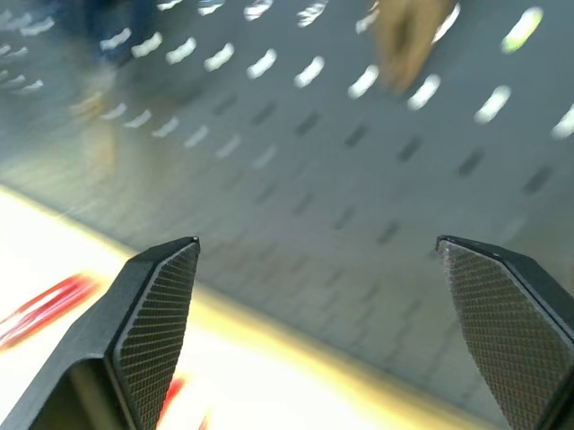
1. Q: distance between pixel (x=129, y=369) and pixel (x=497, y=283), in metres? Roughly is fine.
0.08
2. Pixel (x=481, y=346) or pixel (x=129, y=369), farther from camera?
pixel (x=481, y=346)
3. Is pixel (x=497, y=283) more than 0.2 m from where the picture was taken?
No
4. What's the range from the camera to pixel (x=534, y=283), in metres? Roughly is fine.
0.07
5. Pixel (x=513, y=330) is less than 0.12 m from camera, true?
Yes
6. how far away is pixel (x=496, y=354) from the camera in this shot
Report lengths in metres. Roughly is fine.
0.08
